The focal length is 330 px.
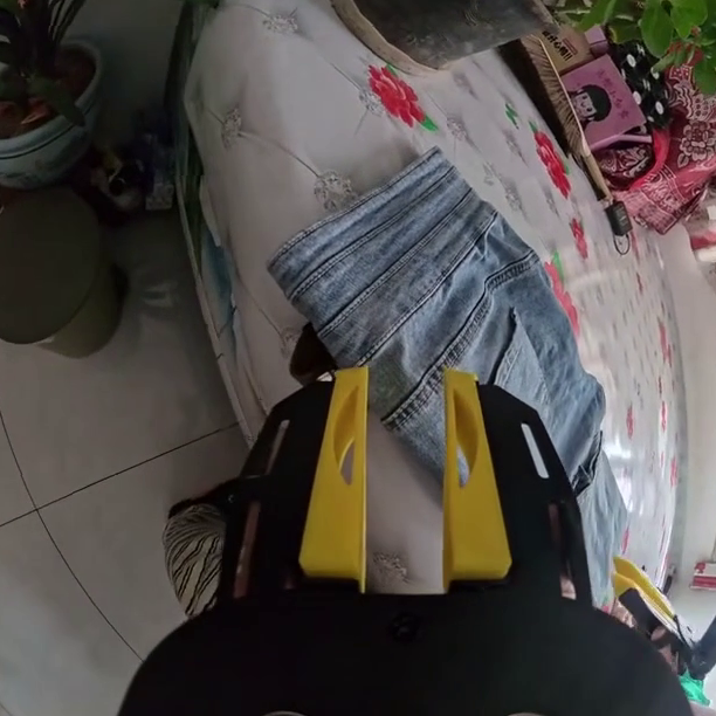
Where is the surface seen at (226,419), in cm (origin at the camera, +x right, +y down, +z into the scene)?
(-48.8, 21.8, 116.4)

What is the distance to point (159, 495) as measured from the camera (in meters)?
0.99

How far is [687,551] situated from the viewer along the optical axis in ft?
5.47

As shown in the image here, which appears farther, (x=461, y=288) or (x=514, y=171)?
(x=514, y=171)

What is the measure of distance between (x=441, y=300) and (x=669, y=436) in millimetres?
2155

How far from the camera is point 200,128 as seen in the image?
0.35m

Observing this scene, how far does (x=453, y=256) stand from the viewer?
28.2 centimetres

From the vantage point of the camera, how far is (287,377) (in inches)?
12.16

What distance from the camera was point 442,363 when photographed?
0.26 m

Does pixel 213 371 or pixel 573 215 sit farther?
pixel 213 371

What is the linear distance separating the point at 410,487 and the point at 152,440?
106.0cm

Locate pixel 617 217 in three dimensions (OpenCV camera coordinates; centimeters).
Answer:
(90.7, -52.9, 88.1)

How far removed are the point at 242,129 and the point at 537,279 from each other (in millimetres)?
357

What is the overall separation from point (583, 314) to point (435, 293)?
0.53m

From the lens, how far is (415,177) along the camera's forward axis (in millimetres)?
300

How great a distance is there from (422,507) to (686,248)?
8.409 ft

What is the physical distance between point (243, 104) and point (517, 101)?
0.68 metres

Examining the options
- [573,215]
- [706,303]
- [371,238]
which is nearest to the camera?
[371,238]

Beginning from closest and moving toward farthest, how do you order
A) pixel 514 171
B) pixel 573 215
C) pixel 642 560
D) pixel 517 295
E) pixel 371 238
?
pixel 371 238 < pixel 517 295 < pixel 514 171 < pixel 573 215 < pixel 642 560

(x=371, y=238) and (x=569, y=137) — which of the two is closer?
(x=371, y=238)

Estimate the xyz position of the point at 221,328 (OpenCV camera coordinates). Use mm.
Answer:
(-275, -60, 642)

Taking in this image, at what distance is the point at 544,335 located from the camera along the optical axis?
1.254ft

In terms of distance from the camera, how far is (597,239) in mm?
753
